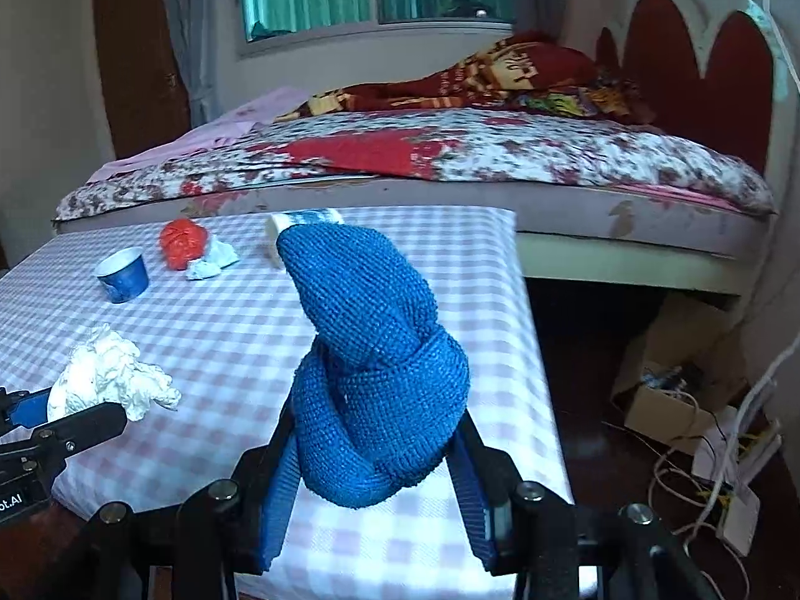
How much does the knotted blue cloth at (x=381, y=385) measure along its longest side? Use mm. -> 75
